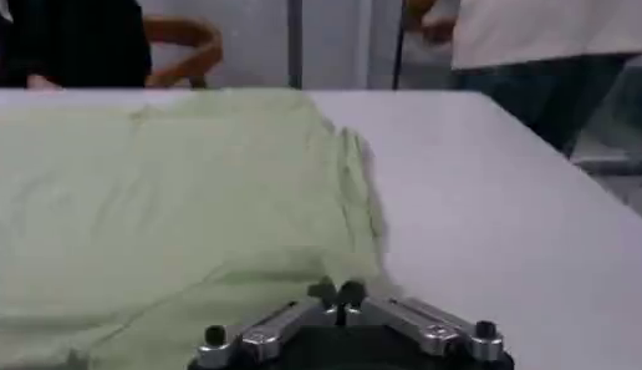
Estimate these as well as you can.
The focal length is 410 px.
Relative to the camera, point x=500, y=148 sits at a depth of 550 millimeters.
The depth gap between point x=538, y=294 and the farther point x=127, y=89 is 869 millimeters.
Taking depth into account, point x=538, y=294 and point x=500, y=148 are 276 millimeters apart.
Of point x=355, y=67 and point x=233, y=202, the lower depth value goes to point x=233, y=202.
Point x=270, y=209 appears at a camera distance of 409 millimeters.
A string stretched from point x=270, y=209 to point x=245, y=64 would measure 1653 millimeters.
The camera is separated from point x=245, y=64 by 1928 millimeters.
